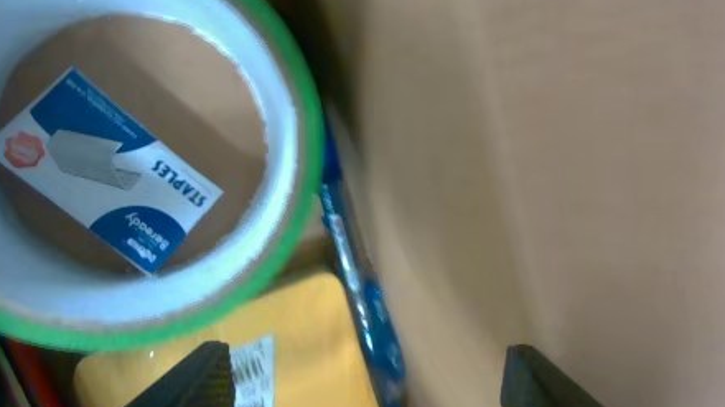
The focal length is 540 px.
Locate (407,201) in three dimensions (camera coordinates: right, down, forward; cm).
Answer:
(1.1, -0.1, 13.3)

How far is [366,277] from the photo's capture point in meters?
0.174

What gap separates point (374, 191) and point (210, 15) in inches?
2.51

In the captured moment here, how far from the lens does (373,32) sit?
0.117 m

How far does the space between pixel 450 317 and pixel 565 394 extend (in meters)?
0.061

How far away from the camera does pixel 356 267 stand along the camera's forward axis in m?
0.174

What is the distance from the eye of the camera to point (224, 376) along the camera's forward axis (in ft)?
0.307

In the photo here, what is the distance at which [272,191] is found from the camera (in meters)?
0.140

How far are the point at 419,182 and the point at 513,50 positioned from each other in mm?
45

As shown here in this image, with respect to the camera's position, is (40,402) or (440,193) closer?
(440,193)

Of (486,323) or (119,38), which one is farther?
(119,38)

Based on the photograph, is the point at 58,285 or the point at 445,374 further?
the point at 445,374

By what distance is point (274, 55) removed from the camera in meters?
0.122

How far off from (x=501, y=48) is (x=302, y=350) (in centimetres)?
11.6

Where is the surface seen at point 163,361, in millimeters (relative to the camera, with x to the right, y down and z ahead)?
(-57, 45, 157)

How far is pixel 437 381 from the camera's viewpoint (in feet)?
0.518

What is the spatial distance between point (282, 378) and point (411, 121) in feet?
0.307

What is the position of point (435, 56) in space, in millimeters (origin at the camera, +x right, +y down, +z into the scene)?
(14, -27, 98)

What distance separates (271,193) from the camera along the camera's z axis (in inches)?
5.54

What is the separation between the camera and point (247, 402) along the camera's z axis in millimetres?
164

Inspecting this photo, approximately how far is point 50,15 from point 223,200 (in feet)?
0.214
